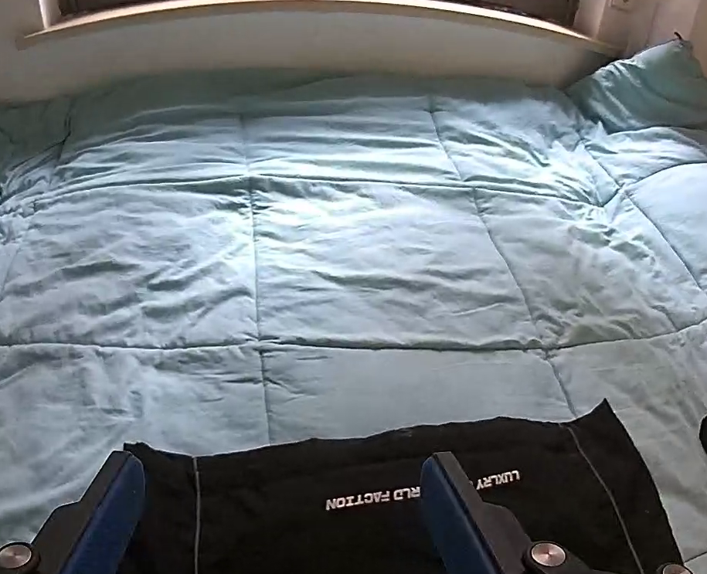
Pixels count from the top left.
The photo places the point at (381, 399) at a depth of 20.7 inches.
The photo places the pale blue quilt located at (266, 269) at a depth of 24.9 inches.
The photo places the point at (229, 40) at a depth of 32.8 inches.
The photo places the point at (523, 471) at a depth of 15.5 inches.
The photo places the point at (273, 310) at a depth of 23.2 inches.
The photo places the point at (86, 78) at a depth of 31.6 inches.
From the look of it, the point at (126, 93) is 32.6 inches from the camera.
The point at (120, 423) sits 17.5 inches from the camera.
